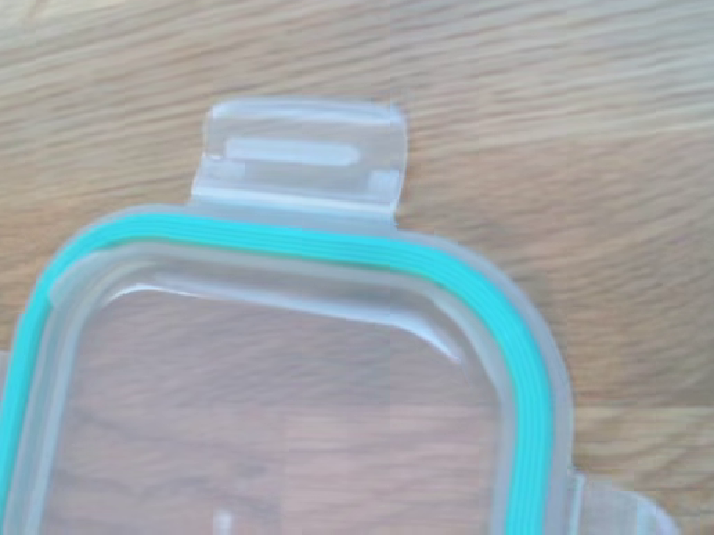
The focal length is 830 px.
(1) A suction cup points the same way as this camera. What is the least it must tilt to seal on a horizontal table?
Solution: 21°
